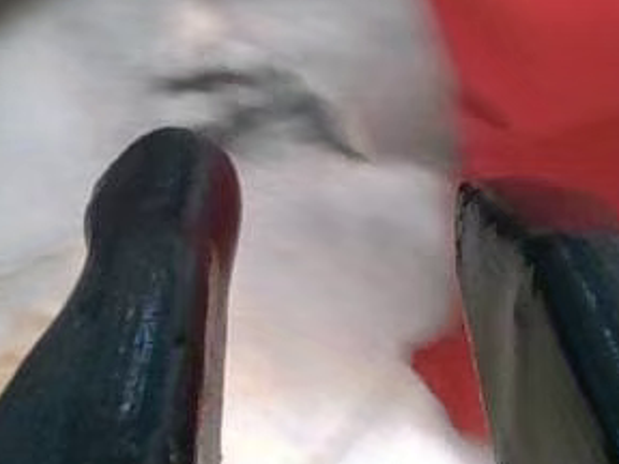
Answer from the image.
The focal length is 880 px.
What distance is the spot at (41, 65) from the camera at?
Its depth is about 820 millimetres.
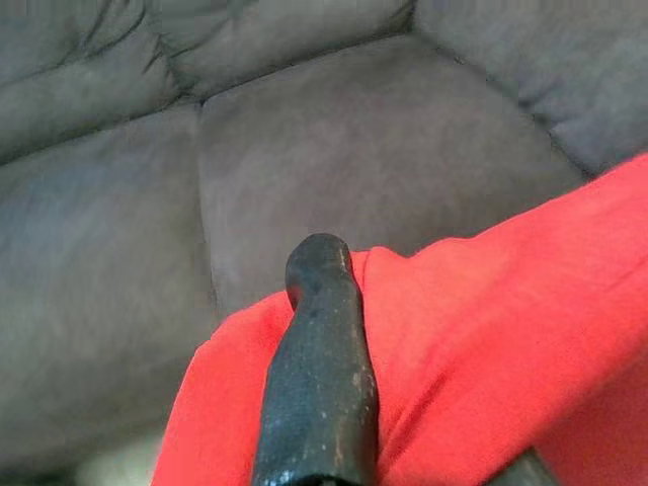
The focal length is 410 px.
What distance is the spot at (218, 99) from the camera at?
Its depth is about 792 millimetres.
